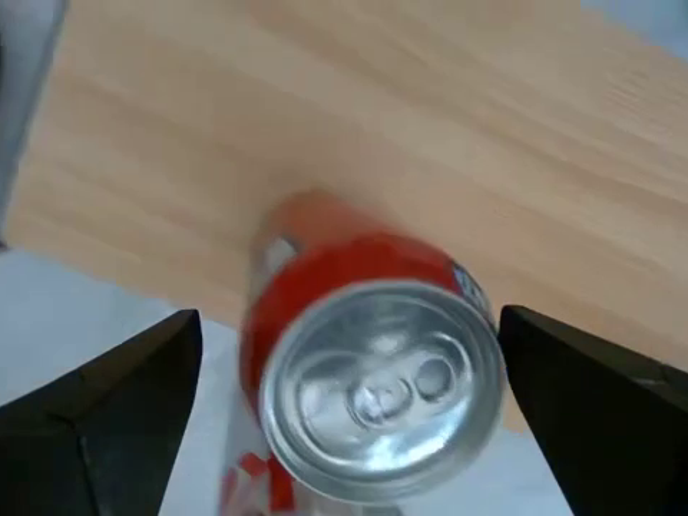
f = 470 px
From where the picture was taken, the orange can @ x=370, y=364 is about 10.4 cm away.
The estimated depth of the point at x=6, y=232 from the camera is 19.1 cm.
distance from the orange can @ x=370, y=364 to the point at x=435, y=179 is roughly 13.4 cm
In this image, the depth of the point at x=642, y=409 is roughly 6.9 cm.
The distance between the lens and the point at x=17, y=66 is 21.2 cm.
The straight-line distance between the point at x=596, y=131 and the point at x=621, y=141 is 1.4 cm.
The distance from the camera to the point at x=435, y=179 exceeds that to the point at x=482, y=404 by 11.1 cm.
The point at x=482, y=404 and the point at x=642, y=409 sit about 4.2 cm from each other.
